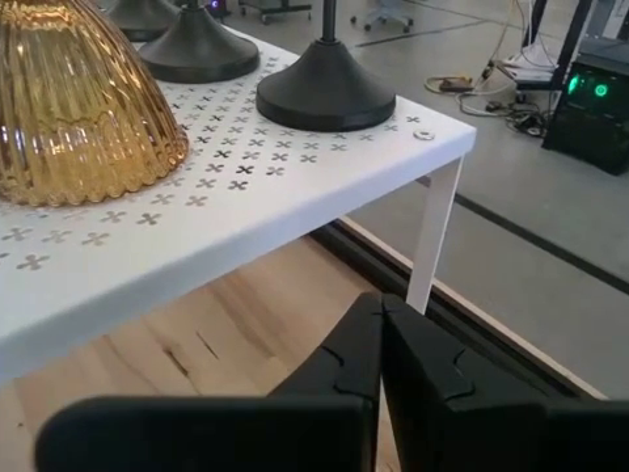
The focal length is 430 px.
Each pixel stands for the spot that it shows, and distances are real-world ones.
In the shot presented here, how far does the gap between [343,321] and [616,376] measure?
1.492 meters

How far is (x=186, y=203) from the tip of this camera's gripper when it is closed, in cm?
7.4

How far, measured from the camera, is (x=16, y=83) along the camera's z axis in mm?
133

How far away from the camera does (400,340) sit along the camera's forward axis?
7.9 cm

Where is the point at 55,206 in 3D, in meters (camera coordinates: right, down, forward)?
(-0.081, -0.009, 0.139)

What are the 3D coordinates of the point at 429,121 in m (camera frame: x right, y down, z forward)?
(0.055, -0.055, 0.202)

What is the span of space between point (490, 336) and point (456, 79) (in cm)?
333.2

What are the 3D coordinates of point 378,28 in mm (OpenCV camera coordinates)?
(655, -2121, 4322)

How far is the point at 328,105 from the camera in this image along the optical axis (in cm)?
18.7

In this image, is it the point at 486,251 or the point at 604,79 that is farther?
the point at 604,79

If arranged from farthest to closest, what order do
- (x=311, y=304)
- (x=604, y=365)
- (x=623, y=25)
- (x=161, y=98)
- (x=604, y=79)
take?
(x=623, y=25) → (x=604, y=79) → (x=604, y=365) → (x=311, y=304) → (x=161, y=98)

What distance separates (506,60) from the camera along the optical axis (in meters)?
3.091

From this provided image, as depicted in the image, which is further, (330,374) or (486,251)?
(486,251)

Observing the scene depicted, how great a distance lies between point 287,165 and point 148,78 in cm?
5.7

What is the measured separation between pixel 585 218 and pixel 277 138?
207.3cm

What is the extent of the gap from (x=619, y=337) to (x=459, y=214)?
76.0 centimetres

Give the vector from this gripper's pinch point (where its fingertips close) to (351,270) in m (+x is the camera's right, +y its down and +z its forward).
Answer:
(0.013, 0.009, 0.234)

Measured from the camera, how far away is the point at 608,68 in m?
2.086

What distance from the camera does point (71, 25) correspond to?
13.3 cm

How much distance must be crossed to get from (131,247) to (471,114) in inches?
115.29

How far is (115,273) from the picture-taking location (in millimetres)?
117

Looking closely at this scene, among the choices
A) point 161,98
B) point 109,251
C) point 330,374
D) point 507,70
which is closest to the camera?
point 330,374

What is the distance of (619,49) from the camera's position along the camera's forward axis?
2.133 m

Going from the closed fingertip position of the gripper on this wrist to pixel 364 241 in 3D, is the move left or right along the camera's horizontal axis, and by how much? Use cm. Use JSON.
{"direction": "right", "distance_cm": 2.4}

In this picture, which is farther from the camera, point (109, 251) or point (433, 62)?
point (433, 62)

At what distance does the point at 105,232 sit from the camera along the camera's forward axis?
130 millimetres

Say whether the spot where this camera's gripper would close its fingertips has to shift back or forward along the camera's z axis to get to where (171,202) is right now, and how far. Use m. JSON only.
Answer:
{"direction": "forward", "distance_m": 0.035}
